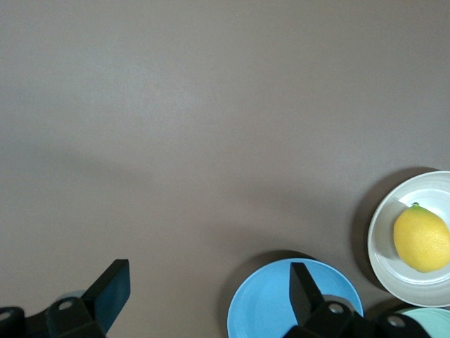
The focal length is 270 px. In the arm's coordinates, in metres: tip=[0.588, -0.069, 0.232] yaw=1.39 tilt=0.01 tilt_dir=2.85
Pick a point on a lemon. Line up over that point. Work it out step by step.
Lemon: at (420, 232)
Spot straight below the gripper: (220, 203)
Offset right in the image ≈ 0.262 m
Offset up in the image ≈ -0.034 m
Image right, in the arm's axes = (cos(yaw), sin(yaw)) = (cos(1.39), sin(1.39)) = (0.180, 0.984)
Image up, in the arm's axes = (-sin(yaw), cos(yaw)) = (-0.984, 0.180)
Move = offset right * image right + offset up * image up = 0.262 * (0.180, 0.984) + (-0.034) * (-0.984, 0.180) = (0.081, 0.252) m
Goal = tip + move = (0.588, -0.069) + (0.081, 0.252) = (0.669, 0.183) m
Distance to move = sqrt(0.081^2 + 0.252^2) = 0.265 m
Lined up before moving (within 0.02 m)? 0.265 >= 0.02, so no
